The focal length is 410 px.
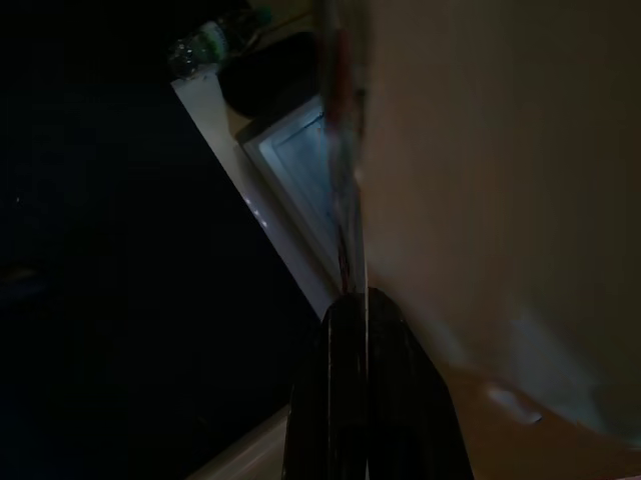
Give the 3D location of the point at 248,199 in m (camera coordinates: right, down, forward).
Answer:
(-0.123, -0.059, 0.691)

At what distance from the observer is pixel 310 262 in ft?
2.403

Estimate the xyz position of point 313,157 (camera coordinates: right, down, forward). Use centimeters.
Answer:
(-1.0, -11.6, 61.2)

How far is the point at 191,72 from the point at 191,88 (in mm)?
25

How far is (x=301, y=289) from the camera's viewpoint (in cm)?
72.6

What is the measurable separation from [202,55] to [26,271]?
1.342ft

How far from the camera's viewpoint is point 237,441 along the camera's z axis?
2.162 feet

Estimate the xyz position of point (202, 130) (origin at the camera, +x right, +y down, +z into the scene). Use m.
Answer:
(-0.193, -0.170, 0.661)

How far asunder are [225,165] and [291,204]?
131mm

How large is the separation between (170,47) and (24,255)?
1.244ft

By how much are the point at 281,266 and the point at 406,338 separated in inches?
25.06

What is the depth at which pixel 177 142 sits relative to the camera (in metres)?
0.644

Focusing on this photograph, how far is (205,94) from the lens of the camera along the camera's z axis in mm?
664

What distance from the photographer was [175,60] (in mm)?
631

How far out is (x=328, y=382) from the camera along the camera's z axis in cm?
7.3

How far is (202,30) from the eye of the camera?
2.065 ft

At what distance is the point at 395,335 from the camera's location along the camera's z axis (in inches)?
3.24

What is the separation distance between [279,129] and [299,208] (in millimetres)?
127
